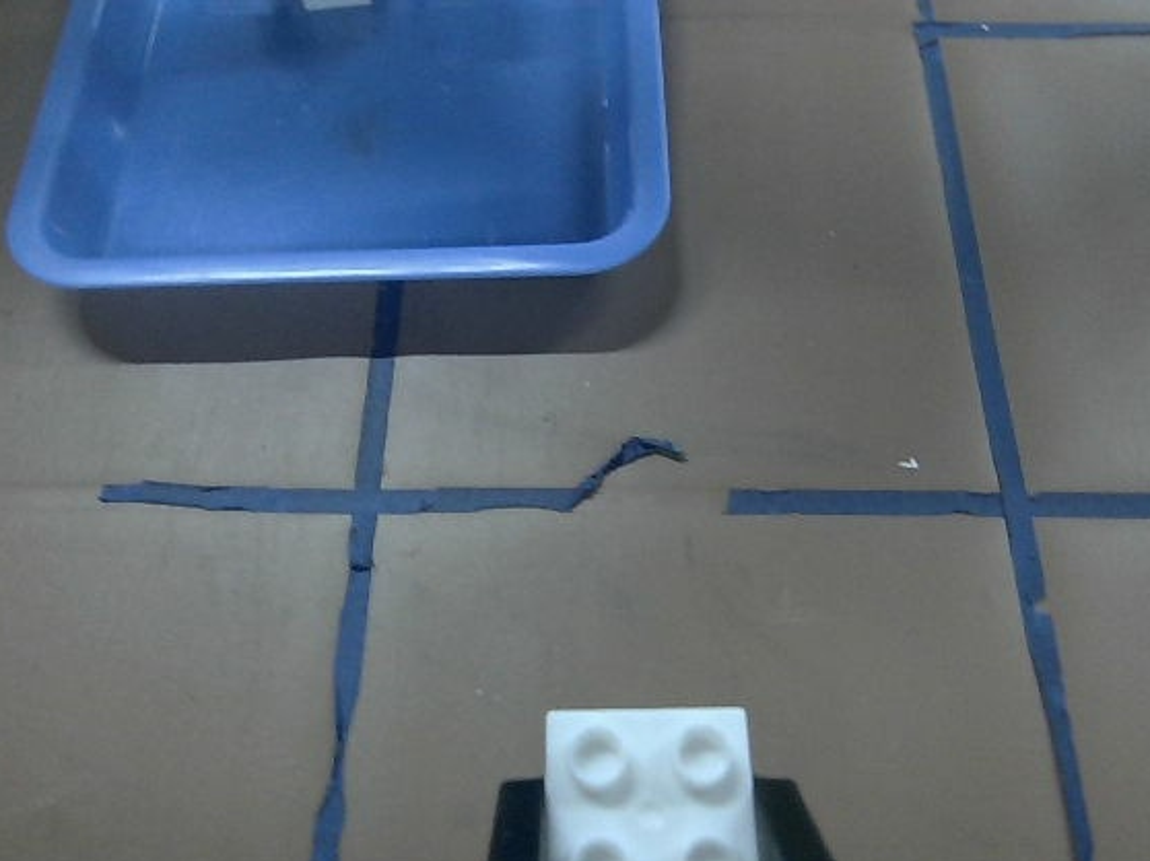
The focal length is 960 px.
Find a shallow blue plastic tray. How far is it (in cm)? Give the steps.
Location: (223, 139)
Endpoints: (34, 143), (664, 143)
Size in the image = 664 − 34 = 630 px
Real size ≈ 26.1 cm
Depth = focal length × real size ÷ size in the image = 960 × 26.1 ÷ 630 = 39.8 cm
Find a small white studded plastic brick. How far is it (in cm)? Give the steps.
Location: (648, 787)
Endpoints: (548, 822), (754, 818)
Size in the image = √((754 − 548)² + (822 − 818)²) = 206 px
Real size ≈ 3.1 cm
Depth = focal length × real size ÷ size in the image = 960 × 3.1 ÷ 206 = 14.4 cm
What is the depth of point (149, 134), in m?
0.439
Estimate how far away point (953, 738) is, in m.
0.315
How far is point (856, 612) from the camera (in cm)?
33.4
